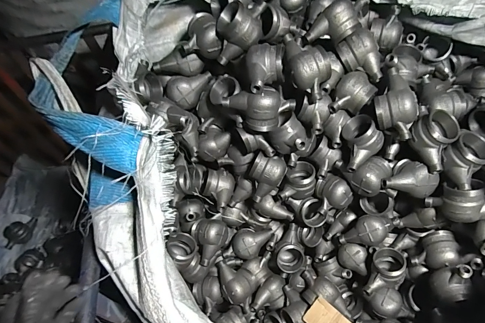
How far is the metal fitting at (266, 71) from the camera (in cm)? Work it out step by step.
Opposite edges: (255, 44), (255, 92)
Real size ≈ 10.4 cm
Size in pixels = 92 − 44 = 48 px
Focal length ≈ 300 px
Distance = focal length × real size / size in pixels = 300 × 10.4 / 48 = 65.0 cm
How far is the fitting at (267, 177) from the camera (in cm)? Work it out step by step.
Opposite edges: (277, 156), (254, 201)
Real size ≈ 13.4 cm
Size in pixels = √((277 − 254)² + (201 − 156)²) = 51 px
Distance = focal length × real size / size in pixels = 300 × 13.4 / 51 = 78.8 cm
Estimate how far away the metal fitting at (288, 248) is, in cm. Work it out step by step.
Opposite edges: (289, 224), (298, 272)
Real size ≈ 14.4 cm
Size in pixels = √((298 − 289)² + (272 − 224)²) = 49 px
Distance = focal length × real size / size in pixels = 300 × 14.4 / 49 = 88.2 cm
